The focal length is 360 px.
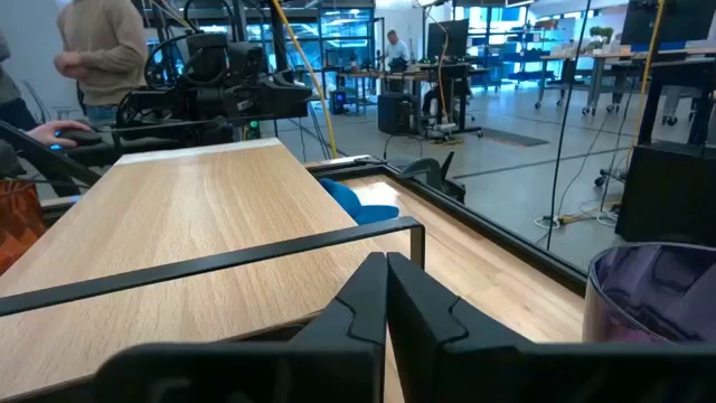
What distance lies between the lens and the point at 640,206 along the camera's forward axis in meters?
2.021

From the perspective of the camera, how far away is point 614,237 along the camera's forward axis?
2119 mm

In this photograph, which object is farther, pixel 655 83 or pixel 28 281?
pixel 655 83

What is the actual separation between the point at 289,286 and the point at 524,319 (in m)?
0.287

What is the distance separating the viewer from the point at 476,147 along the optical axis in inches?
153.26

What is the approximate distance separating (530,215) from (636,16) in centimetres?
145.7

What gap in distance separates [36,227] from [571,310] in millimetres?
684

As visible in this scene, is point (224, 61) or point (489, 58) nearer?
point (224, 61)

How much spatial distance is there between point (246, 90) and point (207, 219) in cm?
39.7

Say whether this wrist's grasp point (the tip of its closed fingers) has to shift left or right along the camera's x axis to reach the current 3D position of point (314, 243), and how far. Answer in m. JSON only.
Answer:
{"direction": "left", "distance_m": 0.028}

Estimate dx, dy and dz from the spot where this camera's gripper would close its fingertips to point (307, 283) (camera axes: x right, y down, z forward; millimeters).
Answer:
(-34, 19, 60)

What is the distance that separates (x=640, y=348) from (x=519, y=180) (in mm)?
3219

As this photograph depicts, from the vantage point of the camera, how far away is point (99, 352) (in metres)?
0.136

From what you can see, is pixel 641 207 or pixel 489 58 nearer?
pixel 641 207

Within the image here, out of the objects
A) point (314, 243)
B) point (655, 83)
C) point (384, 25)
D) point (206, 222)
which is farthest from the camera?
point (384, 25)

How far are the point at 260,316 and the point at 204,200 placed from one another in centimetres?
16.0

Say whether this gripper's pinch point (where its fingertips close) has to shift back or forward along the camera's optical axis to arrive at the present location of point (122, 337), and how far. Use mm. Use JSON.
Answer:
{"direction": "forward", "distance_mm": 33}

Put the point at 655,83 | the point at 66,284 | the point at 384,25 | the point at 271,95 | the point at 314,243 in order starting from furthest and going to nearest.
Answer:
the point at 384,25, the point at 655,83, the point at 271,95, the point at 66,284, the point at 314,243

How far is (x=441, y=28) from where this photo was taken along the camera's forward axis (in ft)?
12.175

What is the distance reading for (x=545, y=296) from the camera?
0.395 meters

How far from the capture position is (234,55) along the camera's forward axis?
58.1 cm

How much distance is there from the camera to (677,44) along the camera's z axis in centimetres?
214.6

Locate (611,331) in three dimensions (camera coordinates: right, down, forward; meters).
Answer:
(0.115, 0.059, 0.163)

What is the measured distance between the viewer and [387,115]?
14.295ft

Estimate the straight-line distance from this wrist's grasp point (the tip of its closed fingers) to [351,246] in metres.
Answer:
0.092

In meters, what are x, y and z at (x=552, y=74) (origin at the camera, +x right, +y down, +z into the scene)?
(2.629, -1.747, 4.875)

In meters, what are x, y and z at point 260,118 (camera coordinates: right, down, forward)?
(-0.158, -0.137, 0.582)
